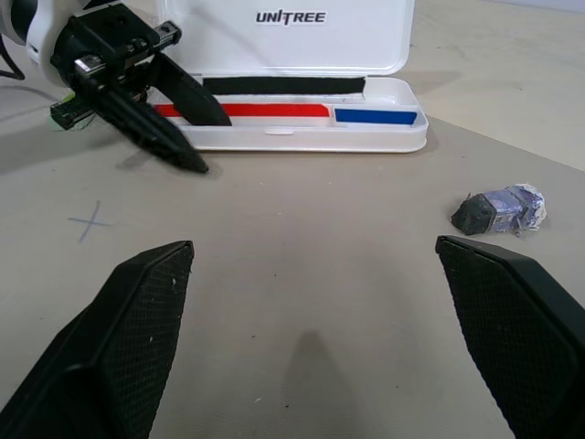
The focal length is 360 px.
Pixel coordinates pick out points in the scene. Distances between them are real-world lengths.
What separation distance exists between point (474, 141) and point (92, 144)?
27.0 centimetres

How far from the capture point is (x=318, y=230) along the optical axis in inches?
7.44

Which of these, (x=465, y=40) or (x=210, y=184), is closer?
(x=210, y=184)

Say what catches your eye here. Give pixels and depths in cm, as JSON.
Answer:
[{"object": "black strip", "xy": [284, 87], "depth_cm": 27.9}, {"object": "faint pencilled cross", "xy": [88, 222], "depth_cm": 19.4}]

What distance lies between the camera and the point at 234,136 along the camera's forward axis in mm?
231

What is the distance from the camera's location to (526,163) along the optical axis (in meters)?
0.236

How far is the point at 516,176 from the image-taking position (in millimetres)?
226

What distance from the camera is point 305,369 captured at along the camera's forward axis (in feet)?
0.442

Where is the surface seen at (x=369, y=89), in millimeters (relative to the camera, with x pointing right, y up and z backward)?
(65, 102, -285)

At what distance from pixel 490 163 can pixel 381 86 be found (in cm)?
10.2

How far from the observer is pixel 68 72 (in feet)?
0.657

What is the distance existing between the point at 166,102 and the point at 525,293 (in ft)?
0.853

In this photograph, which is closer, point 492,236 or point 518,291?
point 518,291

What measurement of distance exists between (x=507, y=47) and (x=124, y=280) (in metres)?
0.488

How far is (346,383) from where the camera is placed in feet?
0.426

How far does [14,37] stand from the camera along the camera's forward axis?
0.683ft

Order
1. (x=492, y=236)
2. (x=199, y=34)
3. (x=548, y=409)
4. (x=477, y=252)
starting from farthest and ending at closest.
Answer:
(x=199, y=34) → (x=492, y=236) → (x=477, y=252) → (x=548, y=409)

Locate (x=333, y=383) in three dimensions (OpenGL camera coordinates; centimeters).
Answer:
(1.6, -6.0, -13.0)
